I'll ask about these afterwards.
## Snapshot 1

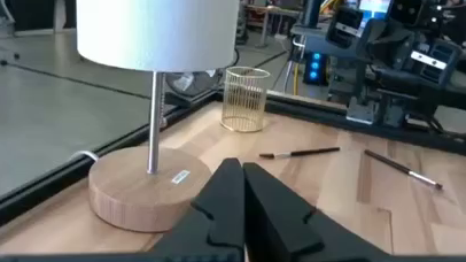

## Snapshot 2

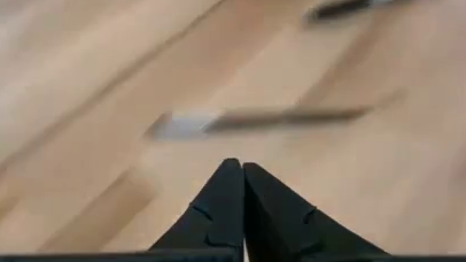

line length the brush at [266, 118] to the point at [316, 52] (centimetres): 7.4
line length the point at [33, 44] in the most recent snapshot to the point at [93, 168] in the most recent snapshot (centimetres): 9.0
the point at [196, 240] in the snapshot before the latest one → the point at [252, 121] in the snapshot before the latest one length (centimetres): 47.5
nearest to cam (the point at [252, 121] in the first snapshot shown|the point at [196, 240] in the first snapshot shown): point at [196, 240] in the first snapshot shown
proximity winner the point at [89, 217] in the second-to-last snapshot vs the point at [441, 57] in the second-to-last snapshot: point at [89, 217] in the second-to-last snapshot
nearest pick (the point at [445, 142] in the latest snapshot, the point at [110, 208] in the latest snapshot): point at [110, 208] in the latest snapshot
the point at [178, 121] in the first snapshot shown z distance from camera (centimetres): 53.8
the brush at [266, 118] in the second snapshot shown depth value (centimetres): 22.4
